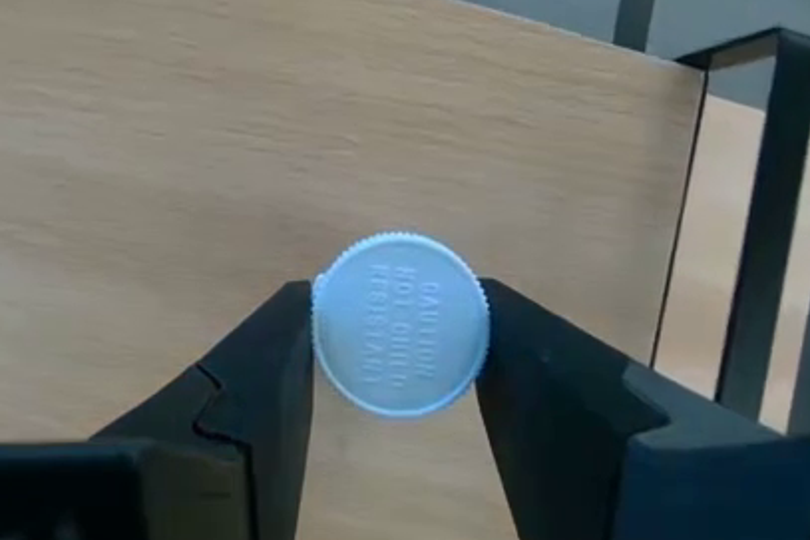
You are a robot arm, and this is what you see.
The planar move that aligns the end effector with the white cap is 0 cm left and 1 cm up.
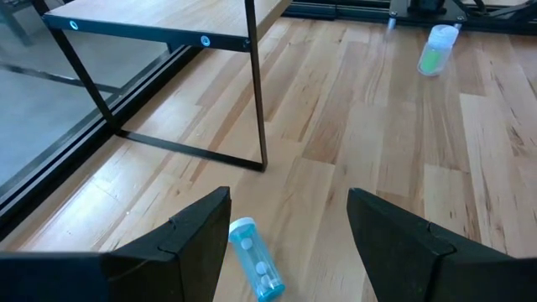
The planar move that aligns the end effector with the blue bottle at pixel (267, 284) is 1 cm left and 10 cm down.
